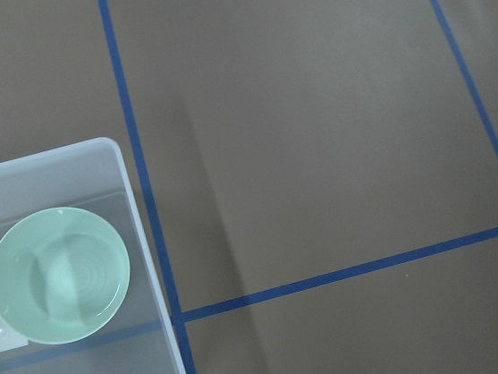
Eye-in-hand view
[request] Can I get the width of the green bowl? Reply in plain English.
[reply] It's about 12.0 centimeters across.
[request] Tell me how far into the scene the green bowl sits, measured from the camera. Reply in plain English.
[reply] I'd say 40.4 centimeters.
